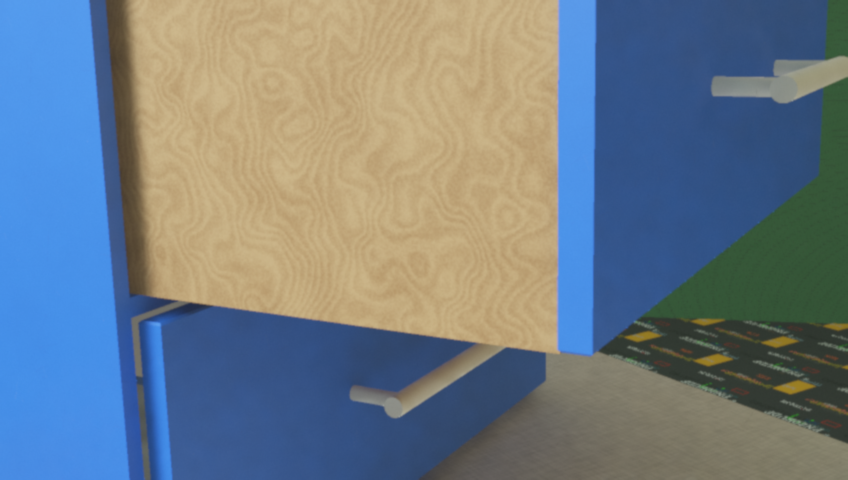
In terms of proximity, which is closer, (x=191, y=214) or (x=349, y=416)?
(x=191, y=214)

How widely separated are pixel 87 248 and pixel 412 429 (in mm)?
260

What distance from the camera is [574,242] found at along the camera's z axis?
13.95 inches

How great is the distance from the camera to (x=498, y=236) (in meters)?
0.369

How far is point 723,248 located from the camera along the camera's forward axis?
1.637ft

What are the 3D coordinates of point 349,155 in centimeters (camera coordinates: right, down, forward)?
(-2.6, -3.0, 39.2)

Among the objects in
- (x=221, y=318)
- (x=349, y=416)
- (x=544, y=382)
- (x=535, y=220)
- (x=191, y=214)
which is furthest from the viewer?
(x=544, y=382)

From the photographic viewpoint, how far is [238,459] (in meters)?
0.502

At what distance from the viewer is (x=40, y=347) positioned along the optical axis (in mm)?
469

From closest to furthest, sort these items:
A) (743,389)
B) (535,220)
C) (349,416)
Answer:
(535,220) < (349,416) < (743,389)

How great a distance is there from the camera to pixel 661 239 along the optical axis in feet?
1.362

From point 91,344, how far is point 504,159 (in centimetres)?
19.7

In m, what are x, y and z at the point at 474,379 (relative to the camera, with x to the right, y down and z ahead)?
(0.032, 0.089, 0.712)

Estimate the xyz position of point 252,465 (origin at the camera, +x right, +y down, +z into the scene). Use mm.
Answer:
(-79, 103, 512)

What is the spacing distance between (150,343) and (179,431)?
0.132 ft

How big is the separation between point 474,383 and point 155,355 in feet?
0.977

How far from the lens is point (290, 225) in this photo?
0.410 metres

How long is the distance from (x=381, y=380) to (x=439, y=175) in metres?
0.254

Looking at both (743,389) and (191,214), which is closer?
(191,214)

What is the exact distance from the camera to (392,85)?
14.87 inches

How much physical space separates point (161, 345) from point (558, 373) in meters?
0.468

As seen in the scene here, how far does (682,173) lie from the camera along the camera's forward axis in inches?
17.01

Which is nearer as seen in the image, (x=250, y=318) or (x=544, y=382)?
(x=250, y=318)
